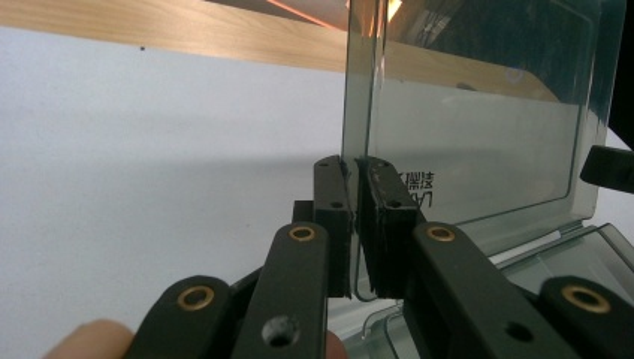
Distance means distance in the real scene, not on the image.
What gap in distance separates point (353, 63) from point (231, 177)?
80mm

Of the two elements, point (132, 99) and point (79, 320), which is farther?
point (132, 99)

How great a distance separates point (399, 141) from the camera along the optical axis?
0.530 ft

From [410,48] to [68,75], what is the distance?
0.161 m

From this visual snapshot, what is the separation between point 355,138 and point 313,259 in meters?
0.066

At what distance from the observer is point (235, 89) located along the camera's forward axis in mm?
194

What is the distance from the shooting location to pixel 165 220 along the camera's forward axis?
132 millimetres

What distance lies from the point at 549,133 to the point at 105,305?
0.263 m

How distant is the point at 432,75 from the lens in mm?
165

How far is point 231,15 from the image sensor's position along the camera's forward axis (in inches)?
10.89

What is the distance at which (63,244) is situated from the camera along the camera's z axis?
0.368 feet

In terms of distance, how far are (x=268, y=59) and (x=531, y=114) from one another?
19.4cm

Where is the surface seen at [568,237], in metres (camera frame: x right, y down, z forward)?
(0.155, 0.035, 0.198)

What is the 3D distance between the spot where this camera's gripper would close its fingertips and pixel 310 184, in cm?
6.3

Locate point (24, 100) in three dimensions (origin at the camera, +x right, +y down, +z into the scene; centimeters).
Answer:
(-12.3, -3.3, 13.6)

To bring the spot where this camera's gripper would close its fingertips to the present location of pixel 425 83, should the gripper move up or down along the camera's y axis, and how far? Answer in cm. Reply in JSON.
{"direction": "up", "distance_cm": 5.6}

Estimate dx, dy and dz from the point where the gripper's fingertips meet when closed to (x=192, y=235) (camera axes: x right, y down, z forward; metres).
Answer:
(-0.061, 0.015, 0.019)

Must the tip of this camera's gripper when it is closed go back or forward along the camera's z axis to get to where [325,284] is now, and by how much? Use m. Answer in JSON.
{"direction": "back", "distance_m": 0.054}

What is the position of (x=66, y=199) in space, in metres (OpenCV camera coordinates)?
(-0.094, 0.008, 0.121)

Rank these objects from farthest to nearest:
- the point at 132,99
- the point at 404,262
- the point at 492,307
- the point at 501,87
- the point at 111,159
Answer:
1. the point at 501,87
2. the point at 132,99
3. the point at 111,159
4. the point at 404,262
5. the point at 492,307

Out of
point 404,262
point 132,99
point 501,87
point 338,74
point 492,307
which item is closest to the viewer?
point 492,307

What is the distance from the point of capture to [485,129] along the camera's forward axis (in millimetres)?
190

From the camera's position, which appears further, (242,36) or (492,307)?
(242,36)

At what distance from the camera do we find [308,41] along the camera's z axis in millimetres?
307

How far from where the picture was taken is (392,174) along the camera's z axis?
9.9cm

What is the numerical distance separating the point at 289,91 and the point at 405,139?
0.089 meters

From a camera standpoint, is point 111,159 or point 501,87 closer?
point 111,159
